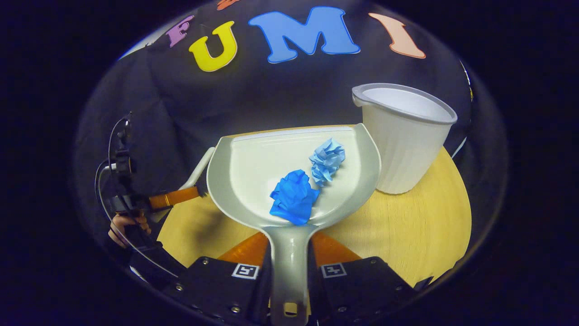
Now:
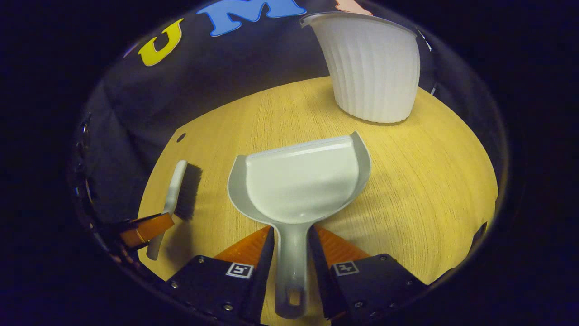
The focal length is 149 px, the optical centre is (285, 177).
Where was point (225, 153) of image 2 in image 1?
hidden
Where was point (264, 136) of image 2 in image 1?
hidden
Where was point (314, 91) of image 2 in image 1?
hidden
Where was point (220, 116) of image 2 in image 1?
hidden
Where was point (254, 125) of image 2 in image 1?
hidden
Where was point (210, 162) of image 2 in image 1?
hidden
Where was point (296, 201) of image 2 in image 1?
hidden
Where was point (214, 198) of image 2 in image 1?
hidden
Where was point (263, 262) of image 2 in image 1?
on the gripper
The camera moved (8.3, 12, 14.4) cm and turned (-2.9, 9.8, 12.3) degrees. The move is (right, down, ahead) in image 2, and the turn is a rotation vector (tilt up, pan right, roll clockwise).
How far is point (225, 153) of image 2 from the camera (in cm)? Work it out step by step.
Same point in image 1: hidden, so can't triangulate
Depth ≈ 27.9 cm
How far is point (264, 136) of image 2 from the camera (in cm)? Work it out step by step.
Same point in image 1: hidden, so can't triangulate
Depth ≈ 27.0 cm
